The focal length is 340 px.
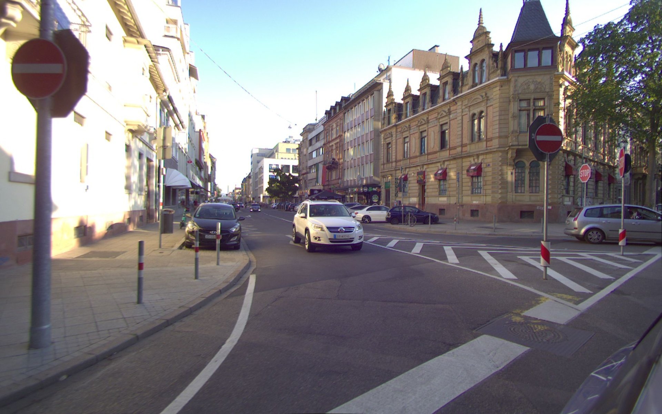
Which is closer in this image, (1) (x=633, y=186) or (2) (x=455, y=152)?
(2) (x=455, y=152)

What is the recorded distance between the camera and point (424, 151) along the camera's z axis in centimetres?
3403

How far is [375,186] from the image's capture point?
42.3 metres

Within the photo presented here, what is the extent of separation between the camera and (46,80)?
3.40 meters

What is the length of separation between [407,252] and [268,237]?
6918 mm

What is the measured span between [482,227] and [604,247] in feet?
25.5

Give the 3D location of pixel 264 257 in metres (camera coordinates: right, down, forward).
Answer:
(-1.73, 1.46, 9.50)

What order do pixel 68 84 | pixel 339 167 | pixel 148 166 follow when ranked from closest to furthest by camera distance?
pixel 68 84
pixel 148 166
pixel 339 167

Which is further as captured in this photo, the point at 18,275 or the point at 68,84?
the point at 18,275

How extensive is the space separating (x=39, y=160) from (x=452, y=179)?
28013 millimetres

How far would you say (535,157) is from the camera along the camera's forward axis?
23.9 metres

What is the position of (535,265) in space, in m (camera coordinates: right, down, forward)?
(4.59, 1.33, 7.53)

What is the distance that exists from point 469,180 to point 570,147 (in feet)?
22.8

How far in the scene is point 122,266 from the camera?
6.97 metres

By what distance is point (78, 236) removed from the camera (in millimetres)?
9579

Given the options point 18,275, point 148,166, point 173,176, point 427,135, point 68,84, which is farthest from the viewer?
point 427,135

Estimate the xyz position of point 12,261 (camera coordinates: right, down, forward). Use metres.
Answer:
(-6.02, 1.08, 6.57)

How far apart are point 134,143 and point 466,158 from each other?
77.6ft

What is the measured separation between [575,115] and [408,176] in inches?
660

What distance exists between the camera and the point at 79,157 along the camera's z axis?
400 inches

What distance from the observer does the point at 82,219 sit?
9936mm

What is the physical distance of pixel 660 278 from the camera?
263 inches

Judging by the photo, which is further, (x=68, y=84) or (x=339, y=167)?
(x=339, y=167)
